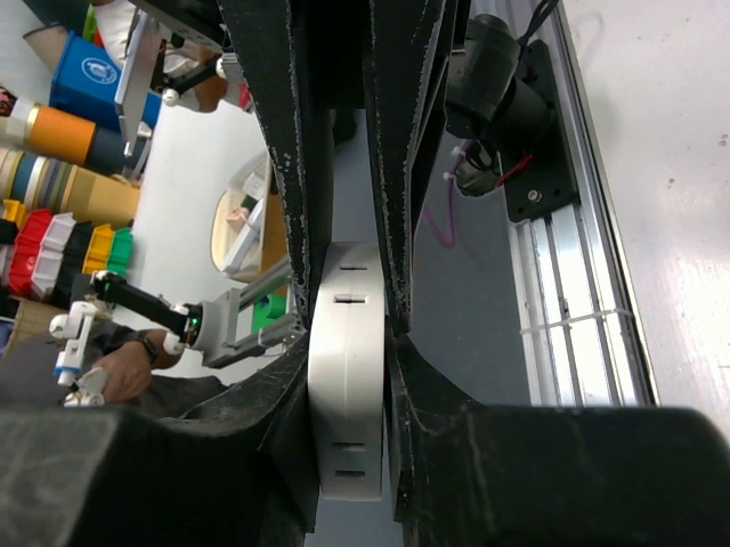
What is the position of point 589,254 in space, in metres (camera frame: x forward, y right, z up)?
(0.380, 0.183, 0.014)

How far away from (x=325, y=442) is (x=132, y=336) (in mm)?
1052

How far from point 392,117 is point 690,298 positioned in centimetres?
30.7

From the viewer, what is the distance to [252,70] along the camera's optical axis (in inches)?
3.83

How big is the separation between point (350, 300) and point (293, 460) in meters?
0.040

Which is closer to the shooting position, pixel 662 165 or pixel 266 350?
pixel 662 165

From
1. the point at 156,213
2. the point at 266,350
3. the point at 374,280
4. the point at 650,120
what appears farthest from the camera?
the point at 156,213

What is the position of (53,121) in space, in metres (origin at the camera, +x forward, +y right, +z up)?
(2.130, -1.541, 0.721)

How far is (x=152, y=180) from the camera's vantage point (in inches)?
87.95

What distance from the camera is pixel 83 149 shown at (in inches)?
86.67

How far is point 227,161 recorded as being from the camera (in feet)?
5.315

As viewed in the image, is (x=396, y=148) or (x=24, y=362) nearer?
(x=396, y=148)

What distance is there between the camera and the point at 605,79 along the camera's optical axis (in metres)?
0.411

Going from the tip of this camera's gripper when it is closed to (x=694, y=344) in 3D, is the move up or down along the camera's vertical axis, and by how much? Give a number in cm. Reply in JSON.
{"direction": "down", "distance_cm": 3.2}

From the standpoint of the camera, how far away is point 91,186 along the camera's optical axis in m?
2.160

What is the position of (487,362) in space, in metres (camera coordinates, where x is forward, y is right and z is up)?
(0.434, 0.110, -0.089)

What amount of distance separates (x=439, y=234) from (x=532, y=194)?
0.442 feet

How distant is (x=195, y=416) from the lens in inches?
2.83

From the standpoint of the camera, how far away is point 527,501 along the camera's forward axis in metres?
0.030

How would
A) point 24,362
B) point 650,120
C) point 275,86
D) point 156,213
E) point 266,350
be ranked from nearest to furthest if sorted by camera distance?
point 275,86 → point 650,120 → point 266,350 → point 24,362 → point 156,213

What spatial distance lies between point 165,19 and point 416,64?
0.415 meters

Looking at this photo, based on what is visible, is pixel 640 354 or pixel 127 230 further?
pixel 127 230

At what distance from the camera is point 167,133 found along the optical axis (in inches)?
90.59

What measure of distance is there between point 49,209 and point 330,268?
2.464 meters

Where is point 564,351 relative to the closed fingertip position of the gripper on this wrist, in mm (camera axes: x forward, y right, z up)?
(225, 165, -49)

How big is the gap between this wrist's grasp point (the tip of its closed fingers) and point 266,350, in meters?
0.753

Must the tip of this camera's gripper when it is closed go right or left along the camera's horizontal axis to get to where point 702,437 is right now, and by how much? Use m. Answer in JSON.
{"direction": "right", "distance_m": 0.029}
